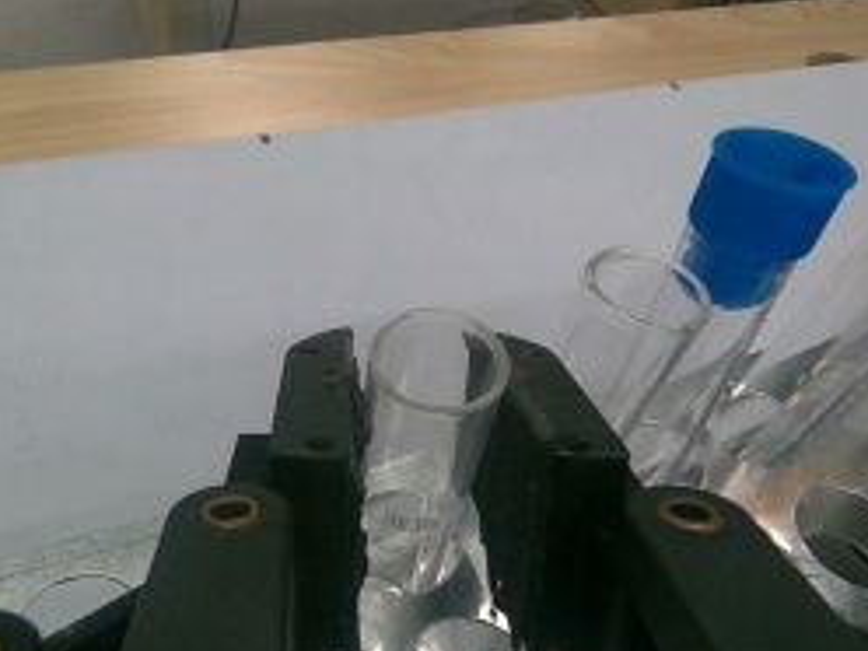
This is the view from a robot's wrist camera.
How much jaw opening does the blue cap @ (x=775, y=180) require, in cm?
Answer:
1.4 cm
